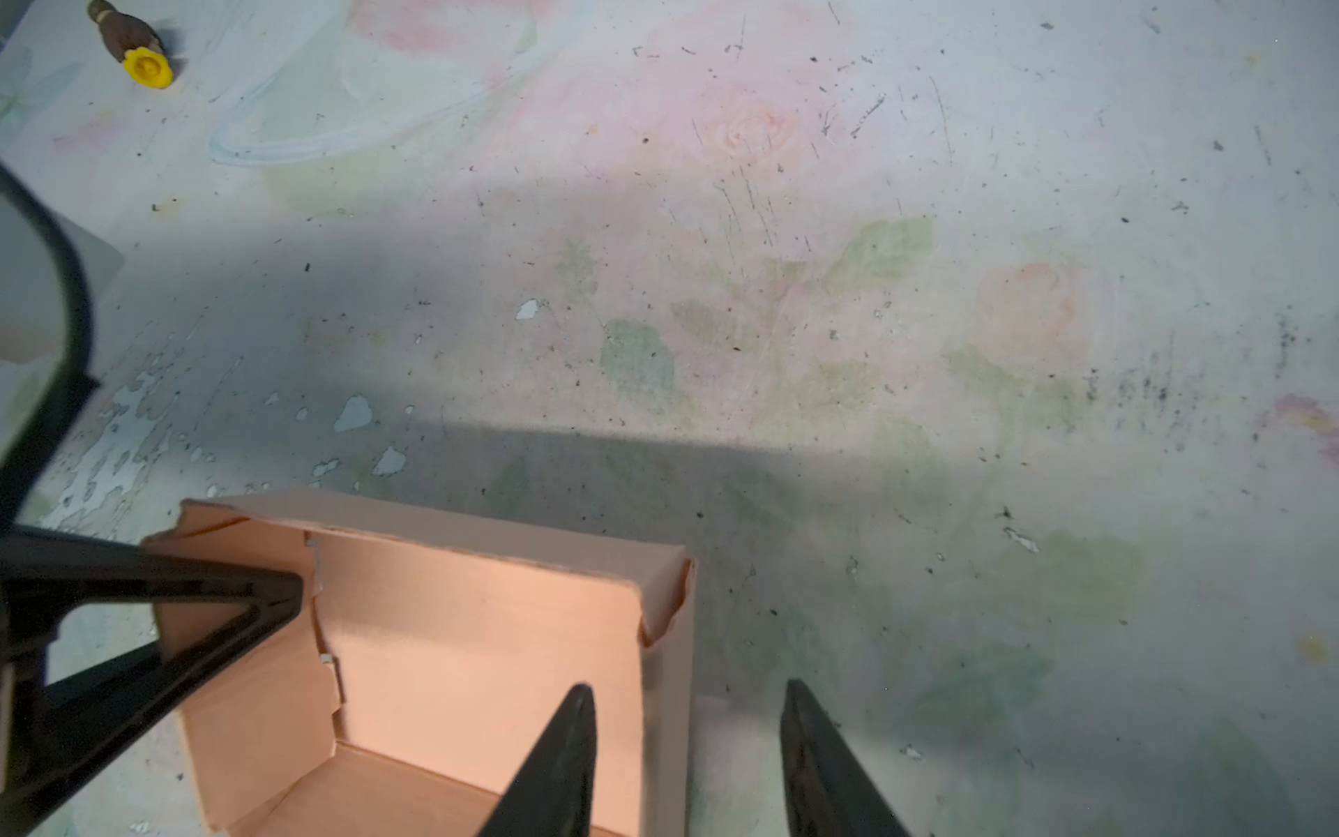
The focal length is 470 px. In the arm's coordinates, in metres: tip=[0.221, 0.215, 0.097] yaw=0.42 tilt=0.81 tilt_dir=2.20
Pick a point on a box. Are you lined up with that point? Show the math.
Box: at (369, 727)
Spot straight below the gripper: (729, 660)
Error right in the picture ~ -0.136 m
Error up in the picture ~ -0.022 m
Picture right, in the arm's axes = (cos(yaw), sin(yaw)) = (cos(0.42), sin(0.42)) = (0.913, 0.408)
Picture up, in the arm's axes = (-sin(yaw), cos(yaw)) = (-0.408, 0.913)
Move = error right * picture right + error up * picture up = -0.136 * (0.913, 0.408) + (-0.022) * (-0.408, 0.913) = (-0.115, -0.076) m
Goal = tip + move = (0.221, 0.215) + (-0.115, -0.076) = (0.106, 0.139) m
Length of the move = sqrt((-0.115)**2 + (-0.076)**2) = 0.138 m
Lined up (within 0.02 m)? 0.138 >= 0.02, so no
